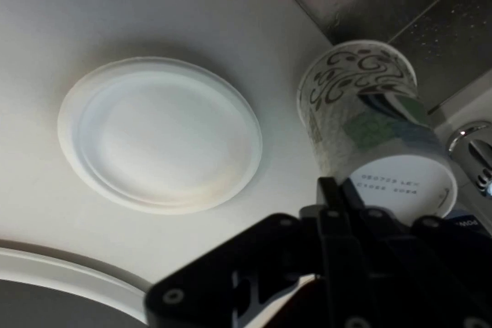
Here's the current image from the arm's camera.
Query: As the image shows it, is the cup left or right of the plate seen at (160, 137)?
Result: Right
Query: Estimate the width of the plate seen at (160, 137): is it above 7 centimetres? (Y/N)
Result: Y
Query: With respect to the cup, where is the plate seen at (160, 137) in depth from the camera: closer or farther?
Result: Farther
